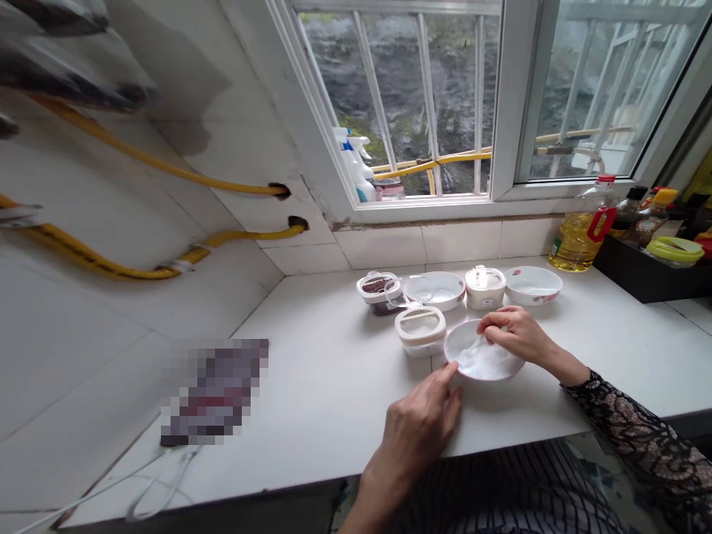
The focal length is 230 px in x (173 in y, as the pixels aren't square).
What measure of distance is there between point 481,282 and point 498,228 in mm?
233

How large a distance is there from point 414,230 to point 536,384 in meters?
0.465

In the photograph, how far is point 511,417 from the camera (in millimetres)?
248

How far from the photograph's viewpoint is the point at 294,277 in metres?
0.740

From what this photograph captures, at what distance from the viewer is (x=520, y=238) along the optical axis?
1.647 feet

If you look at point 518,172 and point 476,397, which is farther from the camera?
point 518,172

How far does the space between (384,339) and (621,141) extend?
1.477m

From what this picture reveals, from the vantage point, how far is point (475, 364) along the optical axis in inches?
11.93

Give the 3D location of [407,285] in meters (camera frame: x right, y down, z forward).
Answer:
(0.095, 0.050, 0.483)

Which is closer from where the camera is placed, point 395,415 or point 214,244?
point 395,415

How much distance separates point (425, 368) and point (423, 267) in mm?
348

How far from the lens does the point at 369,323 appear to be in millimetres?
488

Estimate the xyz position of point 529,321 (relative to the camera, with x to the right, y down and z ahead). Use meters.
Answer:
(0.205, 0.094, 0.239)

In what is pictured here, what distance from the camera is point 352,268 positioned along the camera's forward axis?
68.7cm

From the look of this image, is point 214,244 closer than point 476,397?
No

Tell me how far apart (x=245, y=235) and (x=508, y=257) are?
602 mm

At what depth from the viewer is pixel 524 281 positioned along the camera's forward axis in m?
0.414

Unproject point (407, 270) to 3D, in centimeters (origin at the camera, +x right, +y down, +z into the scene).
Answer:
(12.8, 1.4, 65.0)

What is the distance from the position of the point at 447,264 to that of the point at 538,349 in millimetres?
411

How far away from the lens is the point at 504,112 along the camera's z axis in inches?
14.19

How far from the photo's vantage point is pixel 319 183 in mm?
558
